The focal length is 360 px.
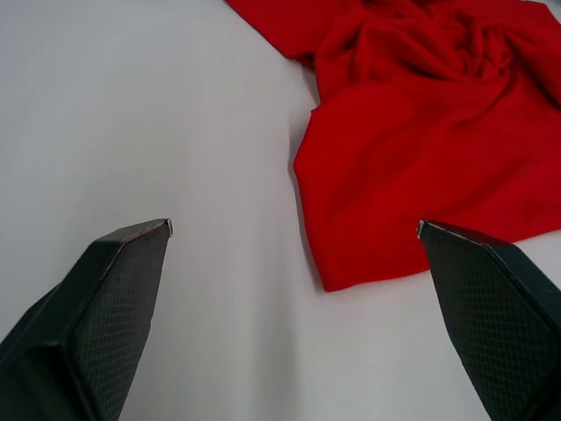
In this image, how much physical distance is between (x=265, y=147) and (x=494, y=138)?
178 mm

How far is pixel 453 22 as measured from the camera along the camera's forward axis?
31.5cm

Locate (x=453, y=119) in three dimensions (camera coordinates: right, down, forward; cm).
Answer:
(12.7, -6.6, 25.7)

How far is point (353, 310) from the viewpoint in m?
0.171

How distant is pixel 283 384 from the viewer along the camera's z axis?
0.490ft

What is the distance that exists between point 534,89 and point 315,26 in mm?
199

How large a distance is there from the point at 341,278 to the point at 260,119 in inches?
4.63

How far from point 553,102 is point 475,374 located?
32.8 centimetres

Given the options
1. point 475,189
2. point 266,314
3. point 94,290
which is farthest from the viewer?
point 475,189

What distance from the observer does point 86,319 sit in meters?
0.057

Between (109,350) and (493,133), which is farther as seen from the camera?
(493,133)

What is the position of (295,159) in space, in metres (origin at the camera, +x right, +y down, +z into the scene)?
(0.009, -0.030, 0.211)

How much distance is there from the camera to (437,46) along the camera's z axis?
0.914 ft

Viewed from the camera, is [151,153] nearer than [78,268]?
No

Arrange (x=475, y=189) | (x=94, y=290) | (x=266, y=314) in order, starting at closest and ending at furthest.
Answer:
(x=94, y=290) < (x=266, y=314) < (x=475, y=189)

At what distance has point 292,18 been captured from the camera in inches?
11.53

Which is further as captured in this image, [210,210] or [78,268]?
[210,210]

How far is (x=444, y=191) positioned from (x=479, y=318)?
0.558 feet

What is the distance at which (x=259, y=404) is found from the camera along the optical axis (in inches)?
5.64

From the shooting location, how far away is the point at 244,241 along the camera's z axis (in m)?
0.183

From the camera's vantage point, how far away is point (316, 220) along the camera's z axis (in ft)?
0.628

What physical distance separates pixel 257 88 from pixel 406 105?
0.357 feet

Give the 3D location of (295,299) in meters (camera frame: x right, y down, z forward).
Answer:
(0.007, 0.043, 0.171)
